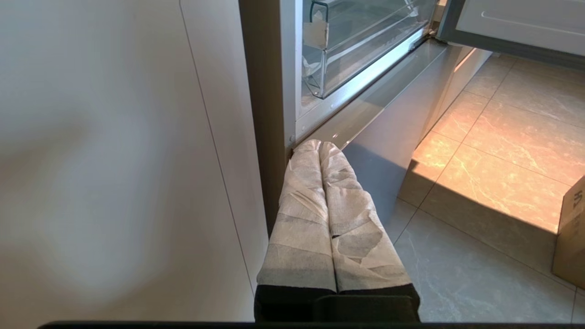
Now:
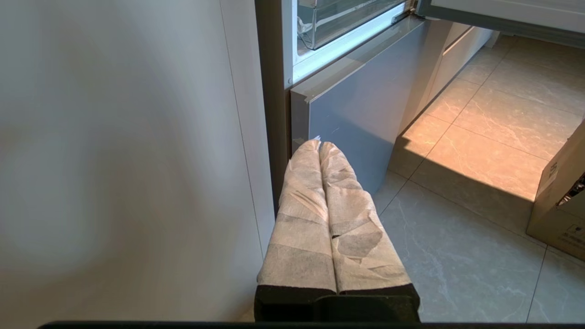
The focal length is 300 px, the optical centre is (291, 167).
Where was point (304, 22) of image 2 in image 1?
[310, 62]
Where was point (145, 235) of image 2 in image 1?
out of view
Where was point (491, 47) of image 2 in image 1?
[497, 57]
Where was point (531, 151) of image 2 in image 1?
[549, 174]
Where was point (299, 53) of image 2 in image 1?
[303, 102]
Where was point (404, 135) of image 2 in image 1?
[412, 157]
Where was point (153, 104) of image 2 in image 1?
[94, 212]
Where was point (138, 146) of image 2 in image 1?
[73, 271]
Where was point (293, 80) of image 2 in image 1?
[296, 136]
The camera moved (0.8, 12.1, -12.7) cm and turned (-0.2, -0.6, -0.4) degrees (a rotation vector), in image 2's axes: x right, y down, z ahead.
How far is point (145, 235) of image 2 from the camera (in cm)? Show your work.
Same point in image 1: out of view, so can't triangulate
Estimated depth ≈ 48.6 cm
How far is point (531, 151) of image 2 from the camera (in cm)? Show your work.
Same point in image 1: (549, 174)
Lens distortion: small
Without the rotation = (549, 174) rotated by (0.2, 0.6, 0.4) degrees = (554, 175)
Disparity in y = 175 - 151 = 24 px
Pixels from centre = 175 - 167 = 8 px
Depth = (focal length * move down - pixels from centre * move ahead) / disparity = (300 * 12.1 - 8 * (-12.7)) / 24 = (3630 - (-101.6)) / 24 = 3731.6 / 24 = 155.5 cm
